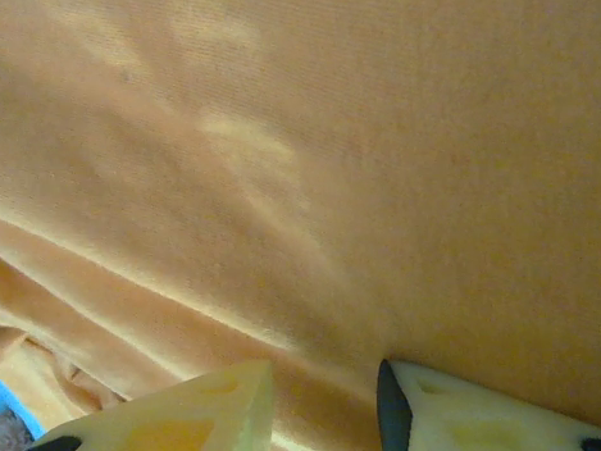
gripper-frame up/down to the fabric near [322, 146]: Up 46 mm.
